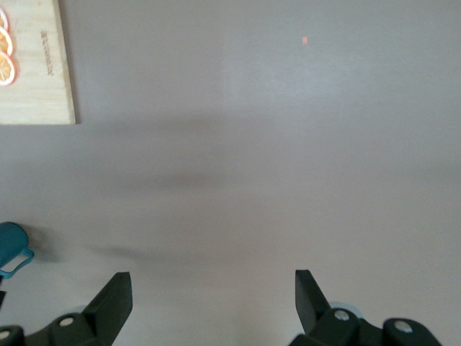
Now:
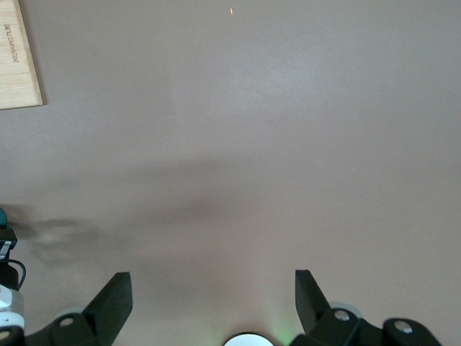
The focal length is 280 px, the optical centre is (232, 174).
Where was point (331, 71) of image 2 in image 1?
[412, 118]
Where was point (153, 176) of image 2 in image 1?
[191, 213]
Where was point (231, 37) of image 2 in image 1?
[301, 68]
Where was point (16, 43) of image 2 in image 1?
[52, 54]
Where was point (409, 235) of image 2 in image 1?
out of view
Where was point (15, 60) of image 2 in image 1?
[50, 73]
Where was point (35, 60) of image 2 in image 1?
[72, 73]
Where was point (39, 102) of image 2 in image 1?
[72, 121]
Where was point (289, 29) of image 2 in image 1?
[371, 65]
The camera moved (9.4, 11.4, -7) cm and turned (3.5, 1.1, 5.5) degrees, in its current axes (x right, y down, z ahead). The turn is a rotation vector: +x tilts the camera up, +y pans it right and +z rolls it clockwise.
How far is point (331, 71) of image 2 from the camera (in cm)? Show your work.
Same point in image 1: (412, 118)
Lens distortion: small
Corrected for the turn = (412, 118) rotated by (-3.5, -1.1, -5.5) degrees = (397, 120)
Parallax in x = 397 − 331 = 66 px
Pixels from centre = 397 − 232 = 165 px
Depth = (focal length × move right − pixels from centre × move ahead) / parallax = (280 × 9.4 − 165 × (-7)) / 66 = (2632 − (-1155)) / 66 = 3787 / 66 = 57.4 cm
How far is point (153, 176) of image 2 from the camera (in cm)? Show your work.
Same point in image 1: (191, 213)
Lens distortion: small
Corrected for the turn = (191, 213) rotated by (-3.5, -1.1, -5.5) degrees = (190, 235)
Parallax in y = 235 − 176 = 59 px
Pixels from centre = 235 − 174 = 61 px
Depth = (focal length × move down − pixels from centre × move ahead) / parallax = (280 × 11.4 − 61 × (-7)) / 59 = (3192 − (-427)) / 59 = 3619 / 59 = 61.3 cm
